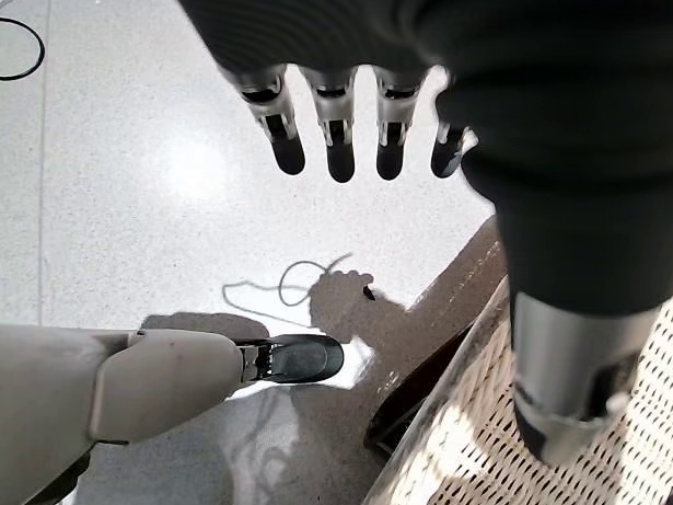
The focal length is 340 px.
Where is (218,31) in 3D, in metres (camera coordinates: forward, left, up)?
(0.076, 0.025, 0.047)

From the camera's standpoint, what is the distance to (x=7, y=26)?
60.5 centimetres

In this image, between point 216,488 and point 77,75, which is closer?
point 216,488

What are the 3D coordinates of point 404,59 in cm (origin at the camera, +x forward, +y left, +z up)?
(7.9, -1.5, 4.3)

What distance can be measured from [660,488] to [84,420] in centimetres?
34.5

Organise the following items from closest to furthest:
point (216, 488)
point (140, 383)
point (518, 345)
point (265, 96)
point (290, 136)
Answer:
point (518, 345) → point (265, 96) → point (290, 136) → point (140, 383) → point (216, 488)

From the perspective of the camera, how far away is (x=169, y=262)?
535 millimetres

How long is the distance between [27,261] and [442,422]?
614mm

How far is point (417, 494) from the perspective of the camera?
0.507 ft

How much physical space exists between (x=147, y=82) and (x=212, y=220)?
272mm

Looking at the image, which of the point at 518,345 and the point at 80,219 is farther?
the point at 80,219

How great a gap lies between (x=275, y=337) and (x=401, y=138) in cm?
40.2

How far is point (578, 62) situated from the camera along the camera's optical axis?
4.5 cm

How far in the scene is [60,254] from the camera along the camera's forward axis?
52.1 centimetres

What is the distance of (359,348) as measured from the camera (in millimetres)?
535

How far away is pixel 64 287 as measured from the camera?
20.06 inches

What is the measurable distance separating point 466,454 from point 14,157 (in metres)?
0.72

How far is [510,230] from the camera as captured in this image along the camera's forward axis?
0.209 ft

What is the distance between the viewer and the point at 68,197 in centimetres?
54.5

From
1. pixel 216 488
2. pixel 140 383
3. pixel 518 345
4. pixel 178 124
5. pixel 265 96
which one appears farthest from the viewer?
pixel 178 124

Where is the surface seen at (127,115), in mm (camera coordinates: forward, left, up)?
(592, 343, 224)

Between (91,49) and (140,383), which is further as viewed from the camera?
(91,49)
